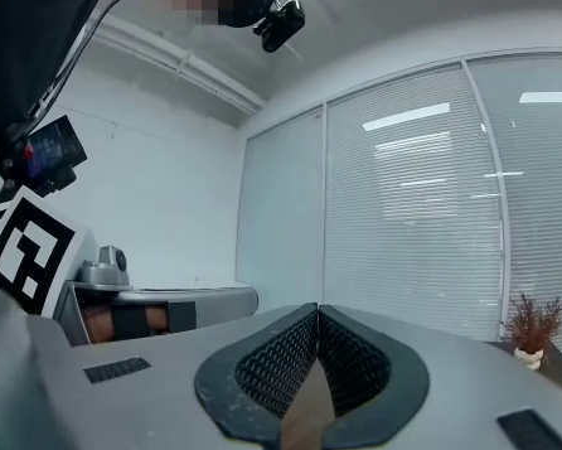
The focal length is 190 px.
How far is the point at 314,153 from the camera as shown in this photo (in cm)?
141.4

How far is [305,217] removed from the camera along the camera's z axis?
1.422 meters

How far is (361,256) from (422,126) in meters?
0.883

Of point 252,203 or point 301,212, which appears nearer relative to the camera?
point 301,212

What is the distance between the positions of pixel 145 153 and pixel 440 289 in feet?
7.985

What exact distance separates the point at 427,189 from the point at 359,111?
754 millimetres

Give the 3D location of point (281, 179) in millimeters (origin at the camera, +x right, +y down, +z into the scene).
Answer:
(0, -394, 1640)

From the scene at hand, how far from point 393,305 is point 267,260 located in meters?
1.073

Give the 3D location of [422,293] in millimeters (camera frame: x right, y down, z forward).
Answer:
(725, 377, 805)

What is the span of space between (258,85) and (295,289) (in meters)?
2.414

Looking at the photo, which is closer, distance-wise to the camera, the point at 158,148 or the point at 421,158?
the point at 421,158

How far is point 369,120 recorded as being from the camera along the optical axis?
1.091 metres

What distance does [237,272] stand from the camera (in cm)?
198.8

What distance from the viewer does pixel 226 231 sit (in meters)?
2.008

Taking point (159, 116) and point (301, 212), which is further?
point (159, 116)

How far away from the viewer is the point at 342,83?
1259 millimetres

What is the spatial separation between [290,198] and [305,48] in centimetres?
174.9

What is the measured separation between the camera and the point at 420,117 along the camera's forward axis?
84.5cm

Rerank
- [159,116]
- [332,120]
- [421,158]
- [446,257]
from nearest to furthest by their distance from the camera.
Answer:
[446,257]
[421,158]
[332,120]
[159,116]

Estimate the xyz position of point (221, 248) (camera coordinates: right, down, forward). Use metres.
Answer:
(-0.615, 0.246, 1.965)

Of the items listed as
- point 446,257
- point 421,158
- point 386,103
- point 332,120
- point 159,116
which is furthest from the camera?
point 159,116

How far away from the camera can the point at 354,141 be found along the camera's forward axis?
1165 mm

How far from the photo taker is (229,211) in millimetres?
2051
